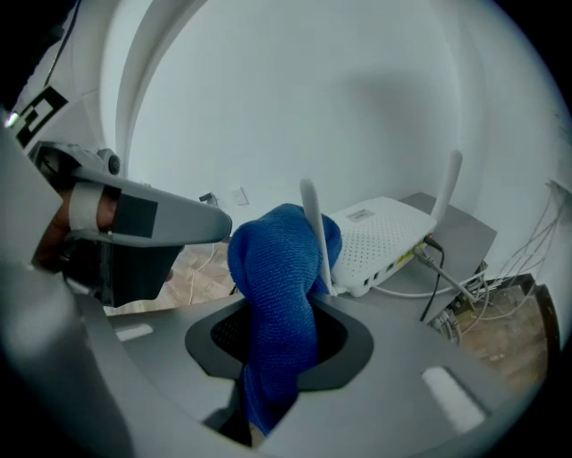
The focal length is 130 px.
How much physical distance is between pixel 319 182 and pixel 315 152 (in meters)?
0.098

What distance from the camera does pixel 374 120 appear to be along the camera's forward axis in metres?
0.254

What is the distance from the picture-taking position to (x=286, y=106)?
32.1 cm

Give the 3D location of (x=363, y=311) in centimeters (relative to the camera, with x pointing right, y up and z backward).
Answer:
(4.5, -5.0, -6.5)

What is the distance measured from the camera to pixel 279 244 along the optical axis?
0.086 m

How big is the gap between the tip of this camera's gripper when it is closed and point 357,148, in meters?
0.396

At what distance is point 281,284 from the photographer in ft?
0.250

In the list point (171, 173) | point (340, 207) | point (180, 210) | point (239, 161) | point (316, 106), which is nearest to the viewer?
point (180, 210)

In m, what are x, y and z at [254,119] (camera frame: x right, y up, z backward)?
(-0.104, 0.360, -0.380)

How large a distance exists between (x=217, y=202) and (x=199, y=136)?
35.9 cm

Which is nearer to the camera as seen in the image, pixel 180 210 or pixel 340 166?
pixel 180 210

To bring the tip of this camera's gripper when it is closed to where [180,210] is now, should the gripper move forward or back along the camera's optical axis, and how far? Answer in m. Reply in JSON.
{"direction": "back", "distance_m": 0.039}

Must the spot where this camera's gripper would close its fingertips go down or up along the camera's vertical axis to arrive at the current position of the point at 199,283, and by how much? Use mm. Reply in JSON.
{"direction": "down", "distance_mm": 288}

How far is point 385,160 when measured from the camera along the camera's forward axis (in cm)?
29.8

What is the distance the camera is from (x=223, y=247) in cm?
92.7

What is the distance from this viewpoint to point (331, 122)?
11.93 inches

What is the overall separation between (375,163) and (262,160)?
37.3 centimetres

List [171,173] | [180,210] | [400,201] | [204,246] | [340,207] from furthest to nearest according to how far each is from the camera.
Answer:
[204,246]
[171,173]
[340,207]
[400,201]
[180,210]

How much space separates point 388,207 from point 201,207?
24.3 cm

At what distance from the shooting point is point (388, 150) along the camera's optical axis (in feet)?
0.920

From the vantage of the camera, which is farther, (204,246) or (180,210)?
(204,246)

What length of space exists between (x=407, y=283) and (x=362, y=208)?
5.10 inches

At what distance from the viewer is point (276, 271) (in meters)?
0.079

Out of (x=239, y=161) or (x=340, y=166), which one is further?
(x=239, y=161)

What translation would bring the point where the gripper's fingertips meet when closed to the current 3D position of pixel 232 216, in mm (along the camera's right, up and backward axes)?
(-287, 111, -621)

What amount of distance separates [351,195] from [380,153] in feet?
0.499

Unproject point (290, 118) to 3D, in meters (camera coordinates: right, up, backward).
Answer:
(0.014, 0.320, -0.340)
